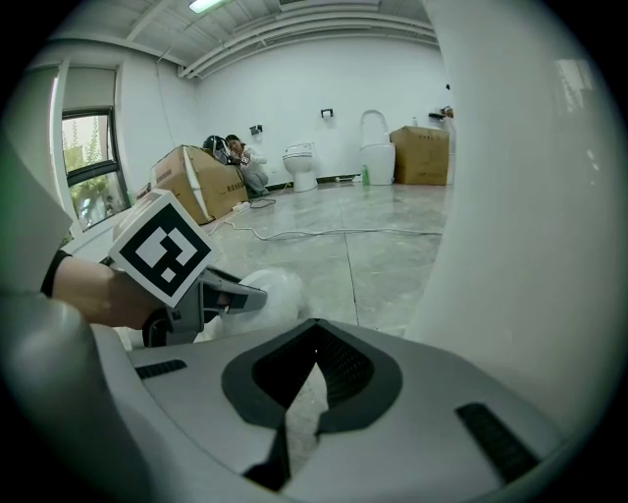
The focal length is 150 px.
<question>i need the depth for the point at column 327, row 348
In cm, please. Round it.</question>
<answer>9 centimeters.</answer>
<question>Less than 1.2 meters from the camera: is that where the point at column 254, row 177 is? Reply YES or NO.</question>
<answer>NO.</answer>
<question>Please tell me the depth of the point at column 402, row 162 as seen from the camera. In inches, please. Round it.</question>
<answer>54 inches.</answer>
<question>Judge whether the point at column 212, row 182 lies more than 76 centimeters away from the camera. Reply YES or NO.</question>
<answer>YES.</answer>
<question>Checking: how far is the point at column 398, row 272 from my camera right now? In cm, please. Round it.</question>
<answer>31 centimeters.</answer>
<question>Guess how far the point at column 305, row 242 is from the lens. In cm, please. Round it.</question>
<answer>51 centimeters.</answer>
